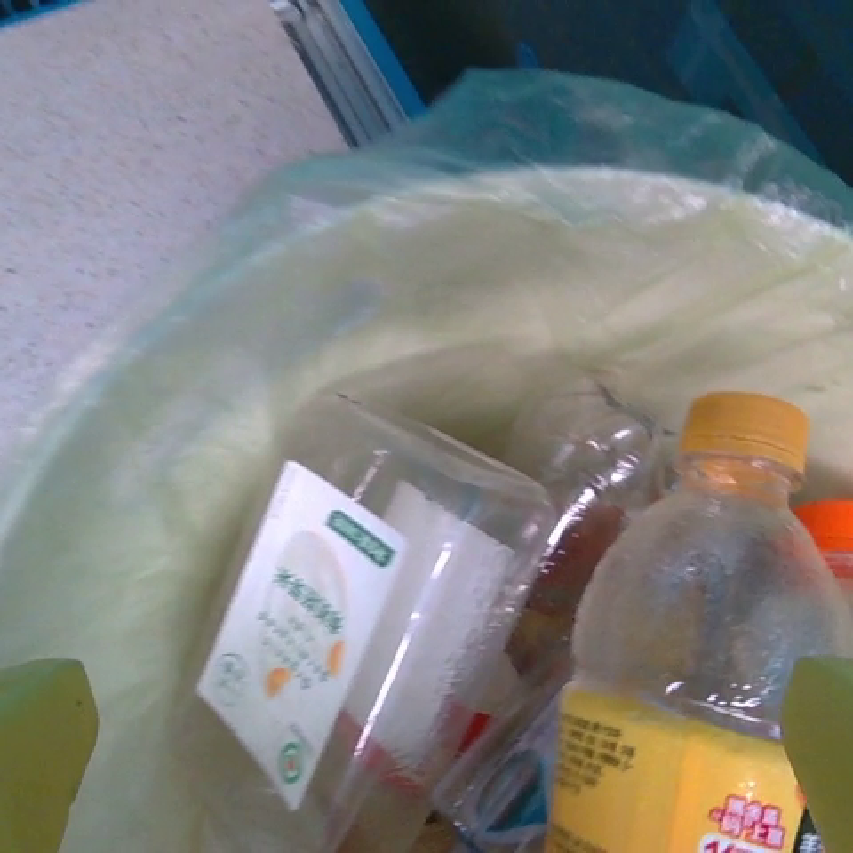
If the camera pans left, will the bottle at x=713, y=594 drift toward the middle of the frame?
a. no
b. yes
a.
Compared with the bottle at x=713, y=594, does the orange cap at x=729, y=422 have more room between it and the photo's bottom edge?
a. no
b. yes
b.
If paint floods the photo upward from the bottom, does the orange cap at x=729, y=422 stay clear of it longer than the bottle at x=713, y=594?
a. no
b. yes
b.
